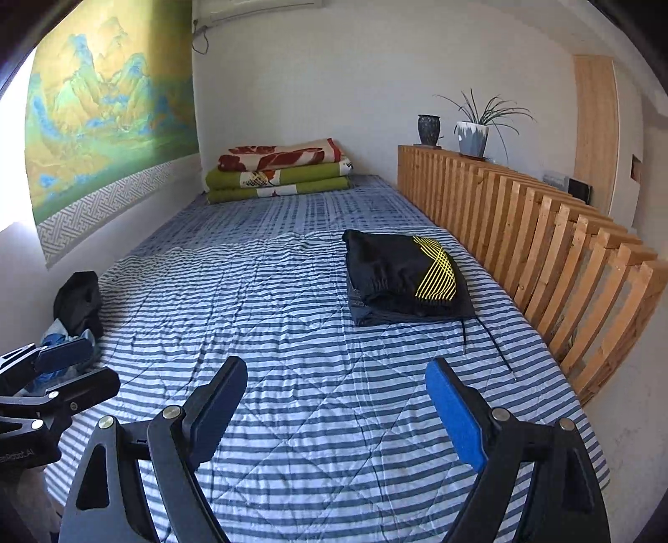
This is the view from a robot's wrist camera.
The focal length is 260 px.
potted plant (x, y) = (474,134)
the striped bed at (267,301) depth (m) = 0.58
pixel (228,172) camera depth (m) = 1.34
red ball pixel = No red ball visible.
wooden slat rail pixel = (543,238)
